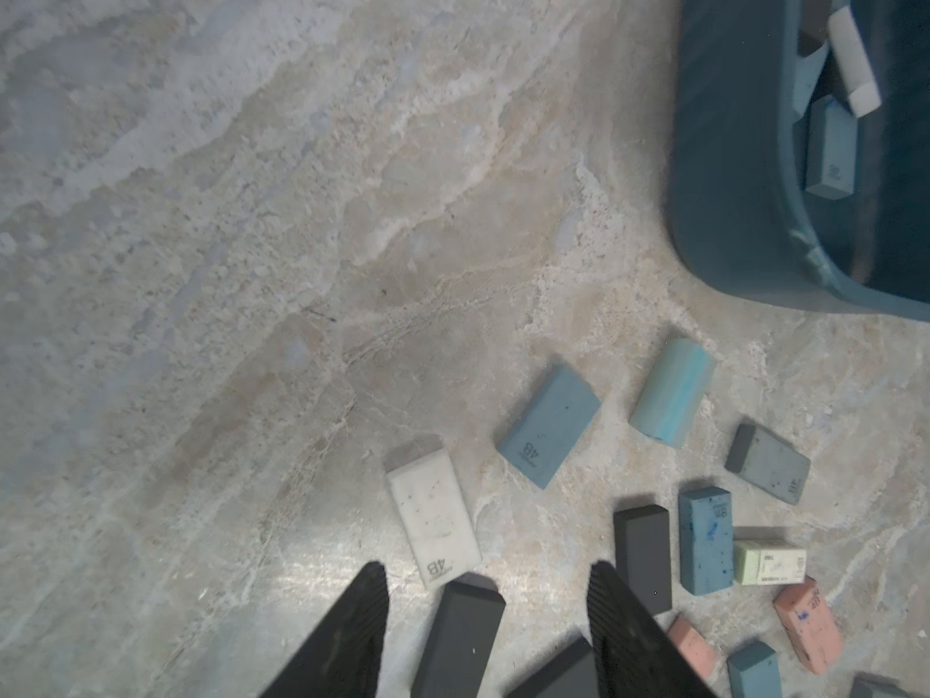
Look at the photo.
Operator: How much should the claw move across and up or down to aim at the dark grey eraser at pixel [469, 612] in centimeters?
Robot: 0.8 to the left; 6.7 down
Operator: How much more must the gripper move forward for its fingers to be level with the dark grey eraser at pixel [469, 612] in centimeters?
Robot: 3.3
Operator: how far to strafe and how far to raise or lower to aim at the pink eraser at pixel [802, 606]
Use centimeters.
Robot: 16.6 to the right; 11.7 down
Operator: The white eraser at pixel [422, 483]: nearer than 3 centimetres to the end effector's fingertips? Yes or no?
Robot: no
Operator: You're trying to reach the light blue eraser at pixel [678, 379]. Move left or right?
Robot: right
